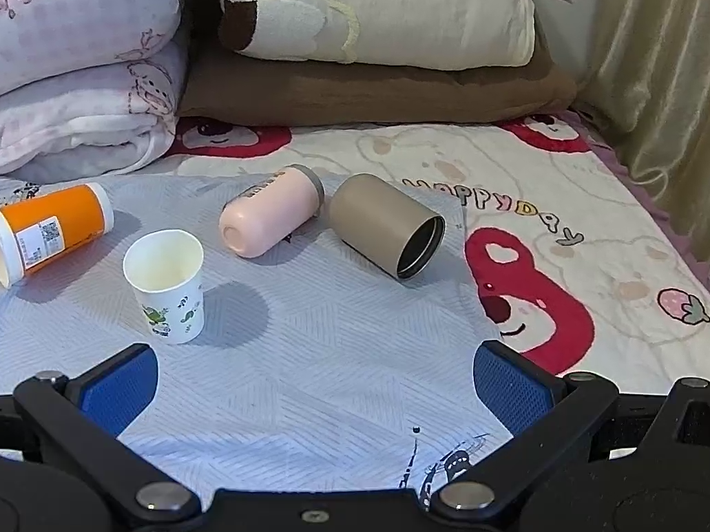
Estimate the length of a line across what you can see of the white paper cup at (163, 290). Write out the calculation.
Real span ≈ 9.2 cm
Edge pixels: (162, 229), (164, 337)
Span in the image = sqrt((164 - 162)^2 + (337 - 229)^2) = 108 px
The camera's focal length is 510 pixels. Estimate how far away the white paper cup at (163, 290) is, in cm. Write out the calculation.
Distance = focal length * real span / span in the image = 510 * 9.2 / 108 = 43.4 cm
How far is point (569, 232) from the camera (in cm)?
63.0
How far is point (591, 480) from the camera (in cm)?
5.5
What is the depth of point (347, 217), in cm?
51.9
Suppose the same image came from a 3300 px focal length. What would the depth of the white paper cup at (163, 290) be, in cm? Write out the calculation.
Distance = focal length * real span / span in the image = 3300 * 9.2 / 108 = 281.1 cm
